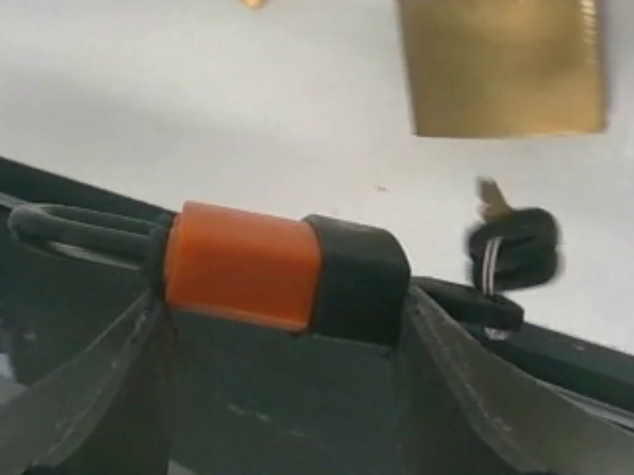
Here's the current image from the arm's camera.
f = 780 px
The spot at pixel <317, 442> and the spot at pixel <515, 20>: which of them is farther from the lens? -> It's the spot at pixel <317, 442>.
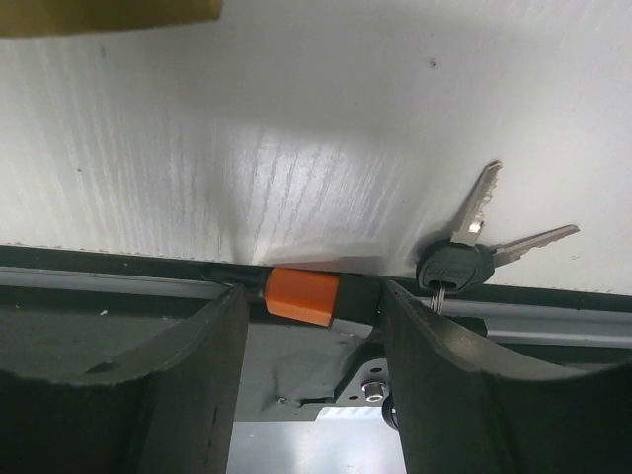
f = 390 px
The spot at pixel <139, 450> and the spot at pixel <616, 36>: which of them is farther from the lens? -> It's the spot at pixel <616, 36>.
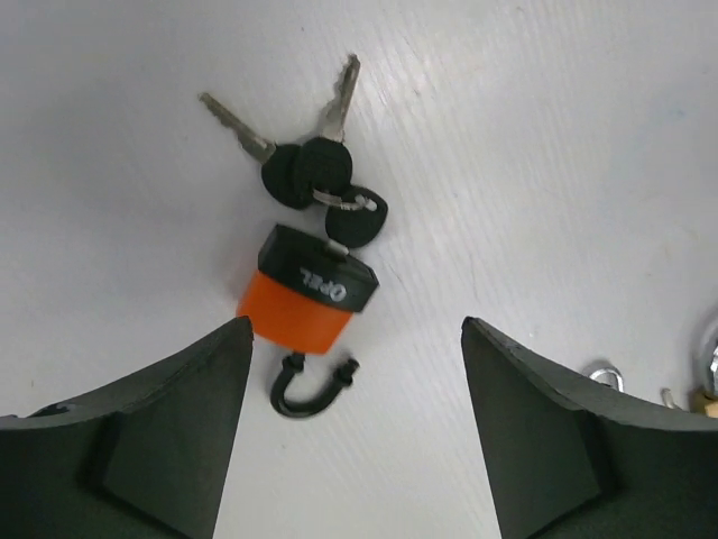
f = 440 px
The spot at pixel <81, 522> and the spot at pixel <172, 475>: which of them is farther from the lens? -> It's the spot at pixel <172, 475>.
